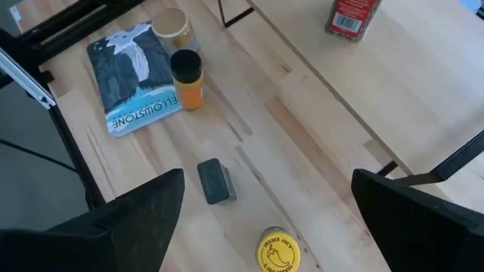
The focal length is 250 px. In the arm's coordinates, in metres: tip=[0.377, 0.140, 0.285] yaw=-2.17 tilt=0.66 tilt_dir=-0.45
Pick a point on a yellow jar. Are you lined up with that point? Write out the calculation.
Yellow jar: at (277, 252)
Going straight down, the gripper lands at: (275, 202)
Offset right in the image ≈ 0.001 m
Offset up in the image ≈ -0.059 m
Image right, in the arm's axes = (cos(yaw), sin(yaw)) = (cos(-2.17), sin(-2.17)) = (-0.564, -0.826)
Image up, in the arm's axes = (-sin(yaw), cos(yaw)) = (0.826, -0.564)
Move = offset right × image right + offset up × image up = 0.001 × (-0.564, -0.826) + (-0.059) × (0.826, -0.564) = (-0.049, 0.032) m
New position = tip + move = (0.377, 0.140) + (-0.049, 0.032) = (0.328, 0.172) m
Length of the move = √((-0.049)² + 0.032²) = 0.059 m
Lined up (within 0.02 m)? 0.059 ≥ 0.02, so no
